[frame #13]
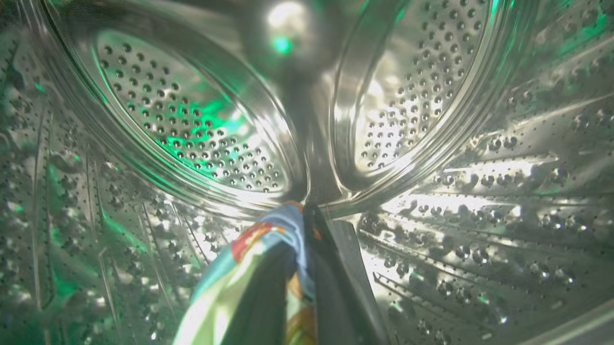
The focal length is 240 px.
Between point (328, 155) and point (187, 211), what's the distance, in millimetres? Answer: 202 mm
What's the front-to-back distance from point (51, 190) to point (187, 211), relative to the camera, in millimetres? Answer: 118 mm
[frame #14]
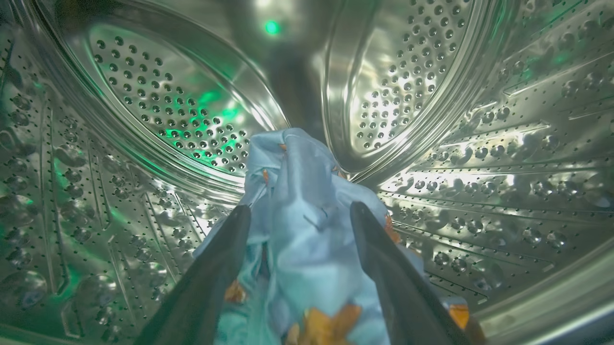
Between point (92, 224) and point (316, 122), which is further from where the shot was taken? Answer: point (316, 122)
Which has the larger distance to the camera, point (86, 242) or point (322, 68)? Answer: point (322, 68)
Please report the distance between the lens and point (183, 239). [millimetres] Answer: 273 mm
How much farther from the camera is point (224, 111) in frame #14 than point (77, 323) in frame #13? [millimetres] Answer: 101 mm
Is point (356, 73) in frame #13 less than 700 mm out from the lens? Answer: yes
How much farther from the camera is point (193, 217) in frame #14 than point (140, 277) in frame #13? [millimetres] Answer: 68 mm
